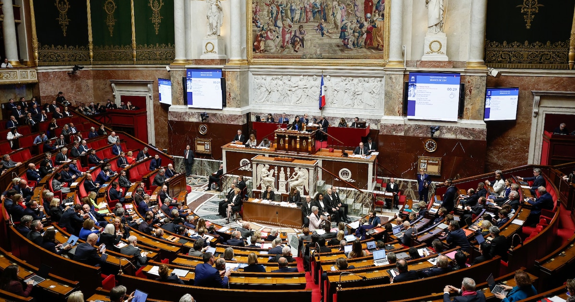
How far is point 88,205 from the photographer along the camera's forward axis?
1025 centimetres

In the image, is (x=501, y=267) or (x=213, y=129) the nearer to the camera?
(x=501, y=267)

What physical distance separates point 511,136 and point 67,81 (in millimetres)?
19790

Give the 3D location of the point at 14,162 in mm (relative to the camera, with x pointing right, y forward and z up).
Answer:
(-8069, 12977, -347)

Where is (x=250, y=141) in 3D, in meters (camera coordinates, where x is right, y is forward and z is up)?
(-1.47, 17.39, 0.39)

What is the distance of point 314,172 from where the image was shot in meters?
15.2

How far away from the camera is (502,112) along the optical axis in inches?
615

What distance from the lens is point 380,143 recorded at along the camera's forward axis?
1686cm

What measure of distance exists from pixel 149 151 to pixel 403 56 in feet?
37.6

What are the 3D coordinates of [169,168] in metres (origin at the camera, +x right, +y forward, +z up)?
(-4.29, 16.02, -0.65)

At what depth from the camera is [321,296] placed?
789 cm

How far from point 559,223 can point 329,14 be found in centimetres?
1155

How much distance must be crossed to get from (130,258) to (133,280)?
938mm

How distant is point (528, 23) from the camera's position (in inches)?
602

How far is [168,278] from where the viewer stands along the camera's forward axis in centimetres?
713

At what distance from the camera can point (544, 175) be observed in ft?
43.1

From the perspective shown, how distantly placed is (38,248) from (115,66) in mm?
15963

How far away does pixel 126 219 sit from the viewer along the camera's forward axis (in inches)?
433

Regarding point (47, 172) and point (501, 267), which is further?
point (47, 172)

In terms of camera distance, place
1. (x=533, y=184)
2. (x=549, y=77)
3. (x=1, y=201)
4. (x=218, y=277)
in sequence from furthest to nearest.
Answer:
(x=549, y=77)
(x=533, y=184)
(x=1, y=201)
(x=218, y=277)

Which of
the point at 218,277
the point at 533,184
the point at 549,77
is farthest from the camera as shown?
the point at 549,77

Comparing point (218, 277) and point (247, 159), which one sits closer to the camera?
point (218, 277)

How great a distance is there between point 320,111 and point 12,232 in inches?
486
